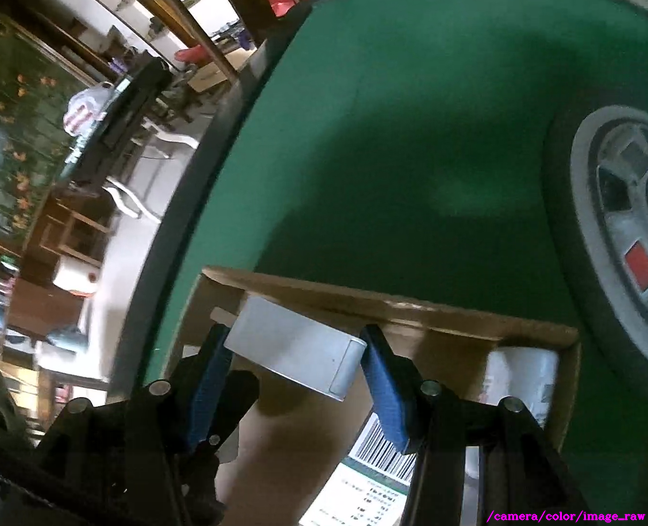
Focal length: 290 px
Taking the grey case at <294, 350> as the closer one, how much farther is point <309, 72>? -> ~16.5 centimeters
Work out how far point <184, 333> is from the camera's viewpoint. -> ~16.1 centimeters
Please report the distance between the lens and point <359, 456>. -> ~9.5 centimeters
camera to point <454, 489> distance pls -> ~4.3 centimeters
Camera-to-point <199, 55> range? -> ~162.3 centimeters
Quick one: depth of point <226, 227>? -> ~22.9 centimeters
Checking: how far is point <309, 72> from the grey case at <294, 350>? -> ~28.5 centimeters
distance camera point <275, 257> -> ~19.7 centimeters
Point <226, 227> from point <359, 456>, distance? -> ~19.3 centimeters
